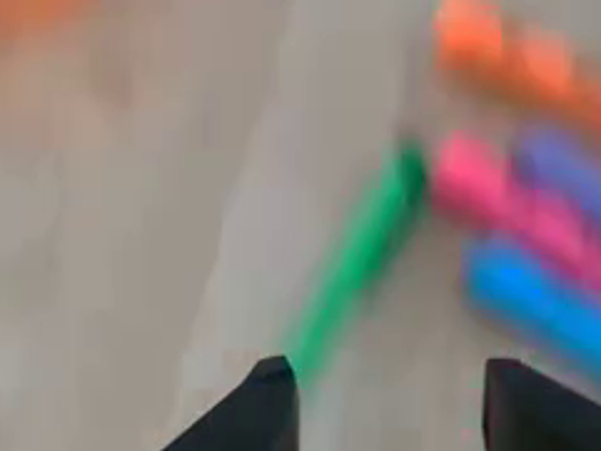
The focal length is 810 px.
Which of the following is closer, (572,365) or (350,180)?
(572,365)

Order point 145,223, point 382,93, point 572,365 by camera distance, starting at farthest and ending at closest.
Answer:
point 382,93 > point 145,223 > point 572,365

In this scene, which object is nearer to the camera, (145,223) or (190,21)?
(145,223)

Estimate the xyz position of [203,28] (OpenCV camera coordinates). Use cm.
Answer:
(-3.5, -7.2, 29.7)

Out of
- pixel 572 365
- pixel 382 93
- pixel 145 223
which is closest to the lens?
pixel 572 365

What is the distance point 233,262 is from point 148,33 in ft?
0.323

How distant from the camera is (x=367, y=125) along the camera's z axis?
0.276 meters

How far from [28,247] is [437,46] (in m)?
0.157

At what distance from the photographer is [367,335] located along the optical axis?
0.788 ft

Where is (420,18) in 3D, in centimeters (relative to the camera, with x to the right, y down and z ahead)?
(4.4, -7.6, 29.8)

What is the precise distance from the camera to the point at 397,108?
0.916ft

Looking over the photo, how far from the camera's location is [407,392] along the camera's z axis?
0.761ft

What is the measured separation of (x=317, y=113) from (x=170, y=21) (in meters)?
0.068

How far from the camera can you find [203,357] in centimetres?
23.7

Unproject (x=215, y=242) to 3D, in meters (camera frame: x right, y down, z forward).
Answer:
(-0.027, 0.006, 0.255)

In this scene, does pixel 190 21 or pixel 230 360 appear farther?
pixel 190 21

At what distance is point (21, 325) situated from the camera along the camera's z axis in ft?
0.795

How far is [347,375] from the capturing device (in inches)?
9.23

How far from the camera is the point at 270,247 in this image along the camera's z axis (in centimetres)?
25.4

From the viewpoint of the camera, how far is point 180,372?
0.235 metres

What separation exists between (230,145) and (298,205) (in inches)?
1.27

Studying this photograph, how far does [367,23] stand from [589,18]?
0.082 m
